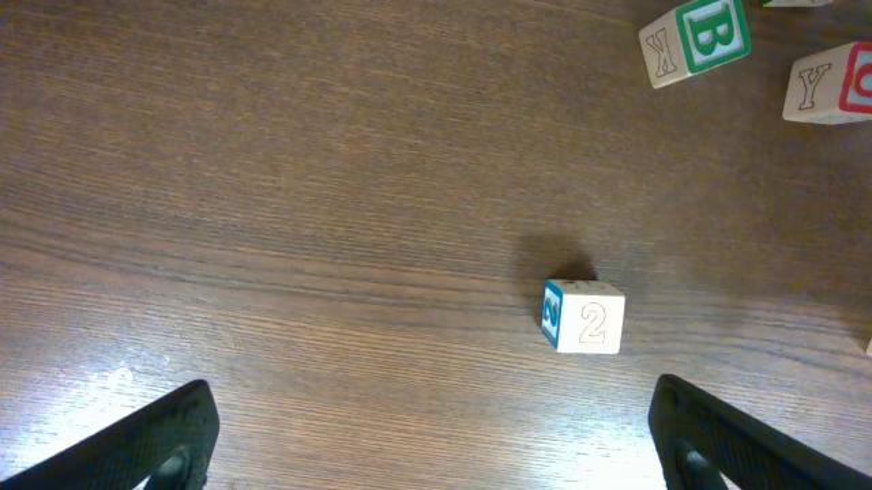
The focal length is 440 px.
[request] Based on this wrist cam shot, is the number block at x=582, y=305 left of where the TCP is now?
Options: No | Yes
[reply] No
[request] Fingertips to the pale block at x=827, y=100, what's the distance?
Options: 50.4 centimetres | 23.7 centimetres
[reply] 23.7 centimetres
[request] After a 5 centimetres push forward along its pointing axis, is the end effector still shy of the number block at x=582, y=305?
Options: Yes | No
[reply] Yes
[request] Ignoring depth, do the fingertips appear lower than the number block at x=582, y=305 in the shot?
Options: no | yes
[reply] yes
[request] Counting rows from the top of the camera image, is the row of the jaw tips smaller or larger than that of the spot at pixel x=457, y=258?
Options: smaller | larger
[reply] larger
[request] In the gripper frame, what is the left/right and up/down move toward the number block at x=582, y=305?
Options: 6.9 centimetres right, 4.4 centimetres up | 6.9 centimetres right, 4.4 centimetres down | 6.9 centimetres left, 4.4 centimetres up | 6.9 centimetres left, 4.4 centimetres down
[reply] 6.9 centimetres right, 4.4 centimetres down
